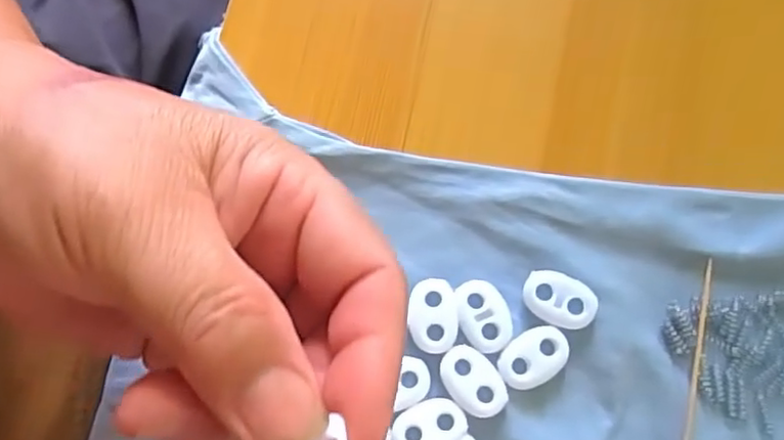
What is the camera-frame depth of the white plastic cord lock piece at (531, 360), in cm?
19.5
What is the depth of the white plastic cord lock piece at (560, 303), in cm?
19.8
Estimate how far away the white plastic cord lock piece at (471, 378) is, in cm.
19.3
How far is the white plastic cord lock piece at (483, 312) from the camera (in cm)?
19.8
